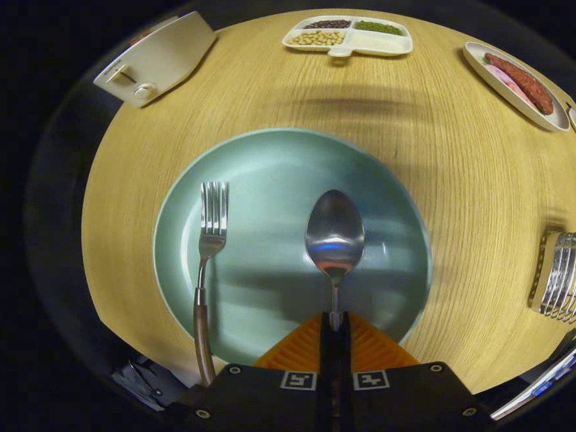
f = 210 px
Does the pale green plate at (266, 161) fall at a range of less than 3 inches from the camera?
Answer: no
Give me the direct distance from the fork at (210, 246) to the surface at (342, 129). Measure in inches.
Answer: 5.9 inches
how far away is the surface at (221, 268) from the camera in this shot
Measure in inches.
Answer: 6.5 inches
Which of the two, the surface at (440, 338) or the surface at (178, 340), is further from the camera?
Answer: the surface at (178, 340)
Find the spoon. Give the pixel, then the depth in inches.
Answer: (335, 235), 5.2 inches
